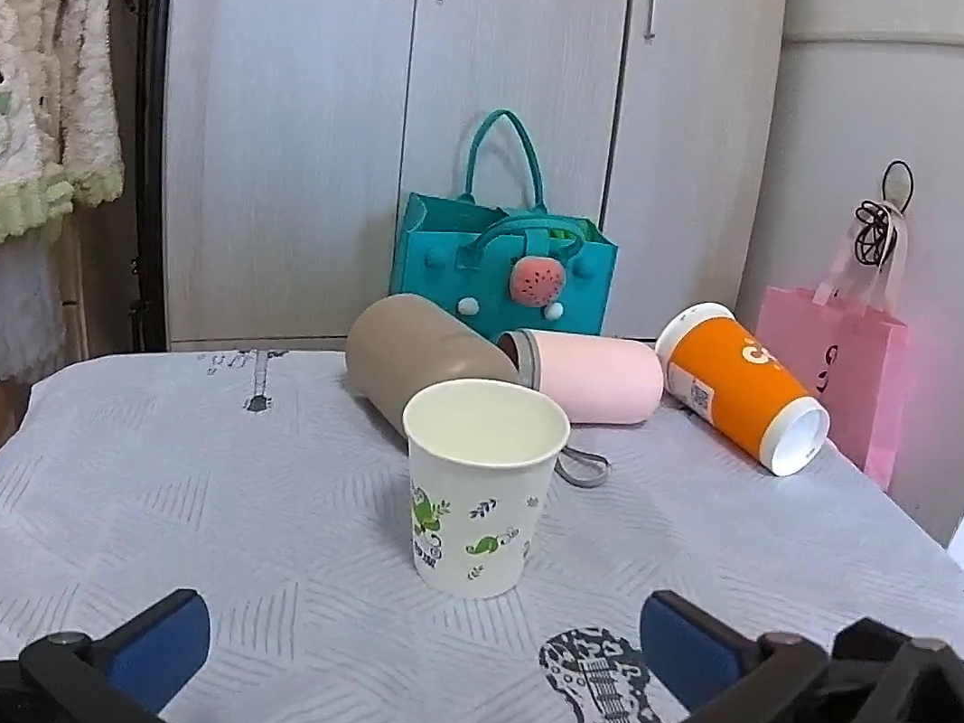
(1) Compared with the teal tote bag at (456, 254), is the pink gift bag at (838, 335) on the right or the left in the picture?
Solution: right
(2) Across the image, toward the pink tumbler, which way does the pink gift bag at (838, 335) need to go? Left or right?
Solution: left
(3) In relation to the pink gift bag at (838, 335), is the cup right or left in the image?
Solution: left
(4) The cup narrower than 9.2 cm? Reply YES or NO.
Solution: YES
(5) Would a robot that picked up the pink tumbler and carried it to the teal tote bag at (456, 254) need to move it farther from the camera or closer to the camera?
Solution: farther
